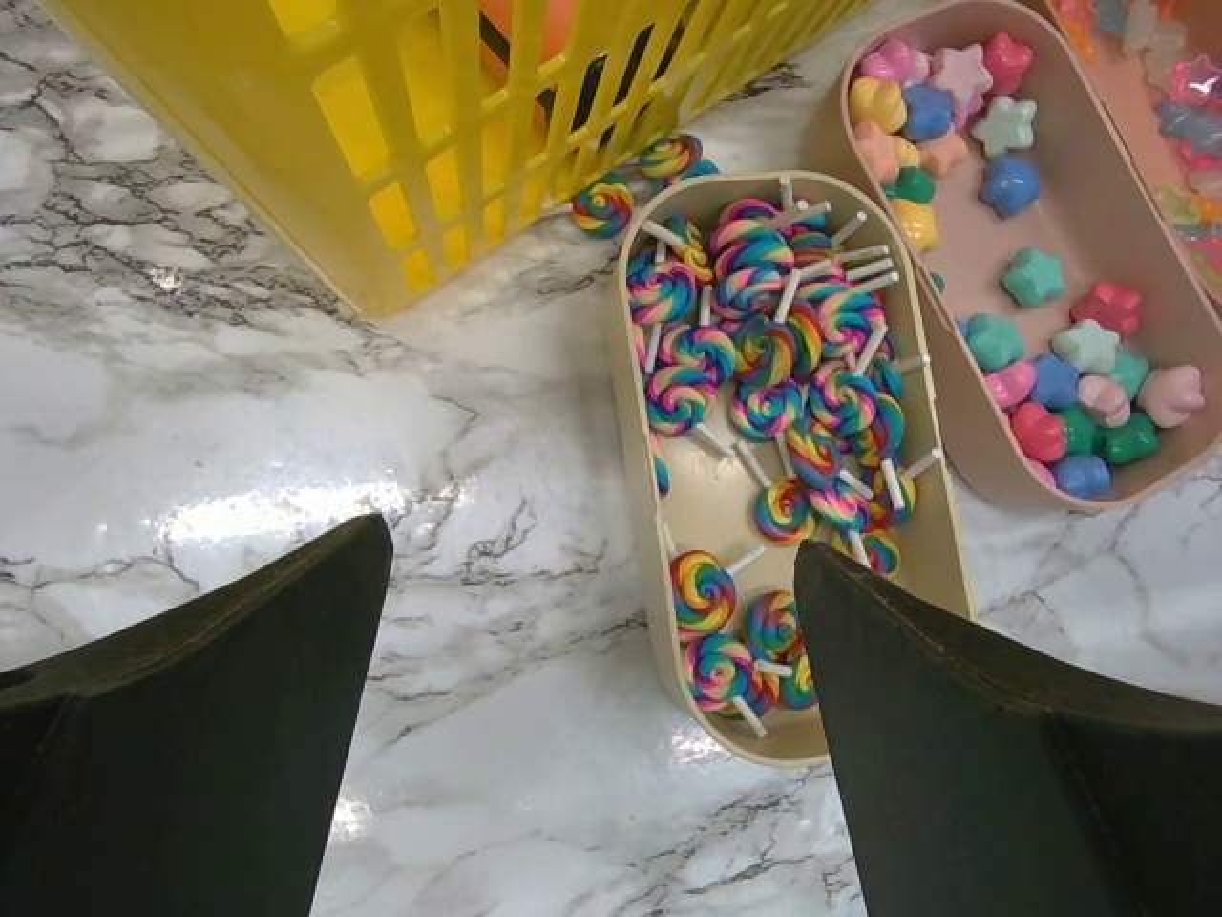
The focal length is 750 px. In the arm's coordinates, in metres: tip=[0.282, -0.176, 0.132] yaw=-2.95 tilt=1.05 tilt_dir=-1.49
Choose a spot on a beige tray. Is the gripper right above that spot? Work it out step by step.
Beige tray: at (1093, 218)
Spot straight below the gripper: (538, 574)
Offset right in the image ≈ 0.214 m
Offset up in the image ≈ 0.137 m
Image right, in the arm's axes = (cos(yaw), sin(yaw)) = (cos(-2.95), sin(-2.95)) = (-0.982, -0.190)
Image up, in the arm's axes = (-sin(yaw), cos(yaw)) = (0.190, -0.982)
Move = offset right · image right + offset up · image up = 0.214 · (-0.982, -0.190) + 0.137 · (0.190, -0.982) = (-0.184, -0.175) m
Target = tip + move = (0.282, -0.176) + (-0.184, -0.175) = (0.098, -0.351) m
Length of the move = √((-0.184)² + (-0.175)²) = 0.254 m
Lined up (within 0.02 m)? 0.254 ≥ 0.02, so no
